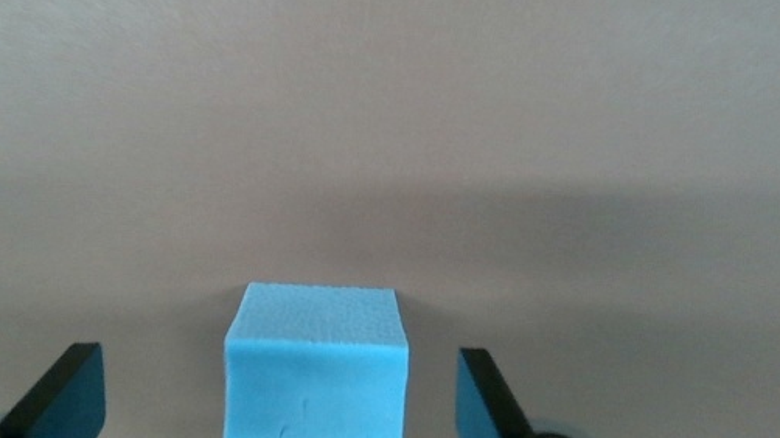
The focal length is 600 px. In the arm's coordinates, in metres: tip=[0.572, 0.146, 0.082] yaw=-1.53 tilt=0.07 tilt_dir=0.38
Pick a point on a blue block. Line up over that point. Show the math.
Blue block: pixel (316, 356)
Spot straight below the gripper: (299, 291)
Gap right in the image ≈ 0.007 m
Gap up in the image ≈ -0.009 m
Image right, in the arm's axes = (cos(yaw), sin(yaw)) = (cos(-1.53), sin(-1.53)) = (0.041, -0.999)
Image up, in the arm's axes = (-sin(yaw), cos(yaw)) = (0.999, 0.041)
Move = gap right * image right + gap up * image up = 0.007 * (0.041, -0.999) + (-0.009) * (0.999, 0.041) = (-0.009, -0.007) m
Target = tip + move = (0.572, 0.146) + (-0.009, -0.007) = (0.563, 0.139) m
Distance to move = sqrt((-0.009)^2 + (-0.007)^2) = 0.011 m
Already lined up (within 0.02 m)? 0.011 < 0.02, so yes
